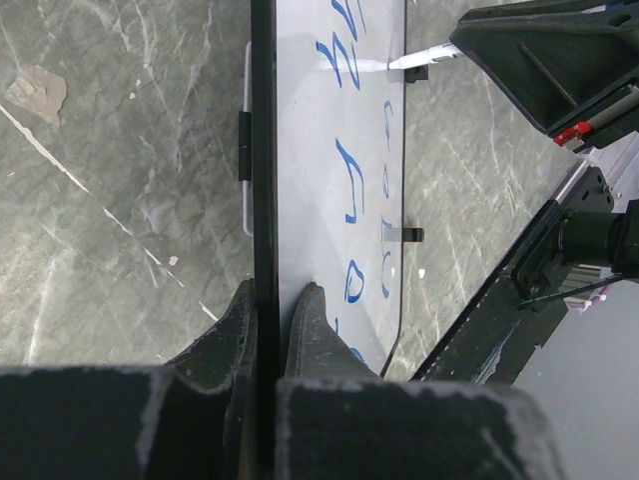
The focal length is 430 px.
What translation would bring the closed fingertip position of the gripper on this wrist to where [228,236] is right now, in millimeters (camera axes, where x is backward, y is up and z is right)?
(-190, 21, -60)

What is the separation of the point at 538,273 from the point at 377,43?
1.220ft

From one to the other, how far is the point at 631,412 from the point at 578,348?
0.188 m

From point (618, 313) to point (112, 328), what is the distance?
0.652 m

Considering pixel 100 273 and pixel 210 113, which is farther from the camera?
pixel 210 113

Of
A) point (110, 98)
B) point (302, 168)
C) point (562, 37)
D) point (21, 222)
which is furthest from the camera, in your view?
point (110, 98)

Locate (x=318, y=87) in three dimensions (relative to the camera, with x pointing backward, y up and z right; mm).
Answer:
(-149, 52, -1)

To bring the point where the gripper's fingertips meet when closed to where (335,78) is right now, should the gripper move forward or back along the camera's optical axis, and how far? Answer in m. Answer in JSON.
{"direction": "forward", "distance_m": 0.021}

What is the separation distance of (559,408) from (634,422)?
0.198 m

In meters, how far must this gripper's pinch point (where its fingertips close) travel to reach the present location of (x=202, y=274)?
0.199

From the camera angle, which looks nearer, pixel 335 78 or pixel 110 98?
pixel 335 78

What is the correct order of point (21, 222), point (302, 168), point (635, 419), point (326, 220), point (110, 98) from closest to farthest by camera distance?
point (302, 168), point (326, 220), point (21, 222), point (110, 98), point (635, 419)

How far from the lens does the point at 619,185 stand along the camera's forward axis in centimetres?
59.8

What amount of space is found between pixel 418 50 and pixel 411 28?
2.1 cm

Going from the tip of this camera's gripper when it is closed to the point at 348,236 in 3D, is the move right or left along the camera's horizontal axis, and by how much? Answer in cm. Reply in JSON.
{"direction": "right", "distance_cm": 2.5}

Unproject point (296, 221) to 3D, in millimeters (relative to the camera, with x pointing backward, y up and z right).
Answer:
(-131, 6, -7)

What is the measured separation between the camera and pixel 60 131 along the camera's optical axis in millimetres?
278

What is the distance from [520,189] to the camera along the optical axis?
50.3 cm

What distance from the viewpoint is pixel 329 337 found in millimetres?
97

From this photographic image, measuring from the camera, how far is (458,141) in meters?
0.452

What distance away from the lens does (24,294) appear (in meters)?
0.274

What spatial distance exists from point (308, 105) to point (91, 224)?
8.59 inches

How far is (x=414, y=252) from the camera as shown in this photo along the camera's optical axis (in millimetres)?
433

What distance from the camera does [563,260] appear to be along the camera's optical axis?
52.8 centimetres

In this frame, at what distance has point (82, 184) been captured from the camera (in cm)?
28.6

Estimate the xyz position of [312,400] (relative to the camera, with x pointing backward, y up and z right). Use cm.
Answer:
(-3.4, -1.3, -0.1)

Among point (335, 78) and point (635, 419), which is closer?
point (335, 78)
